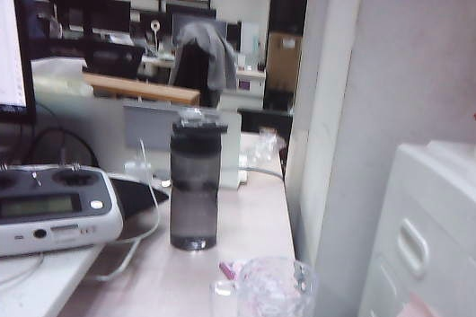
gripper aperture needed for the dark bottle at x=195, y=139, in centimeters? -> About 6.6 centimeters.
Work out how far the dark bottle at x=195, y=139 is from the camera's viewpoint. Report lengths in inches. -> About 22.0 inches.
